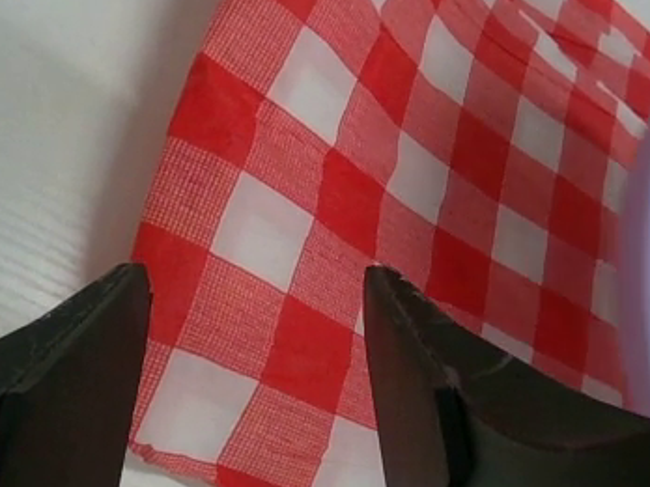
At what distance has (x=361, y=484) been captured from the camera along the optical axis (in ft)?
0.793

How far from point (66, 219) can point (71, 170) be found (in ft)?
0.050

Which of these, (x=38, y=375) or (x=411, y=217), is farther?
(x=411, y=217)

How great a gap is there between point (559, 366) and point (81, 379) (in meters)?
0.251

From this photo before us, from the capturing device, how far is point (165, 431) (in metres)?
0.203

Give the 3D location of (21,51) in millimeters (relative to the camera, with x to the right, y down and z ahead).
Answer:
(-92, -58, 213)

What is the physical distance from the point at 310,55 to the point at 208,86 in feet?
0.128

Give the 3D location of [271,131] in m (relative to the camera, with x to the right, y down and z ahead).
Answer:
(-0.017, -0.035, 0.224)

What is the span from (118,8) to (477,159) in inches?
6.11

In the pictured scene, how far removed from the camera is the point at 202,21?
250mm

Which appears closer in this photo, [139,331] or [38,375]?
[38,375]

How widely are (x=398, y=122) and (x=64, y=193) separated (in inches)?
4.91

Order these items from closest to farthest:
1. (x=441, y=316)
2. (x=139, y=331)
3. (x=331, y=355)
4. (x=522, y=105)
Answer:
1. (x=441, y=316)
2. (x=139, y=331)
3. (x=331, y=355)
4. (x=522, y=105)

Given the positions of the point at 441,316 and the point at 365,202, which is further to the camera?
the point at 365,202

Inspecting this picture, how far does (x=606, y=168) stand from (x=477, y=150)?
8.7 cm

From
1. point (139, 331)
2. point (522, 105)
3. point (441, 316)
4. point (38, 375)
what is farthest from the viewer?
point (522, 105)

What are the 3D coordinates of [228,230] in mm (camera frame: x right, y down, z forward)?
(-28, -4, 213)

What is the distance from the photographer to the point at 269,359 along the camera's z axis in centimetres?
22.2

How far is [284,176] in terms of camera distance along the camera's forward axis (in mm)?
227

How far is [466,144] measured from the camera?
30.3 centimetres

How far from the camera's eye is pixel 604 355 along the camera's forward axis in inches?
13.08

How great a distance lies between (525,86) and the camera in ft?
1.092

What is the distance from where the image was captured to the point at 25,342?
0.100 metres
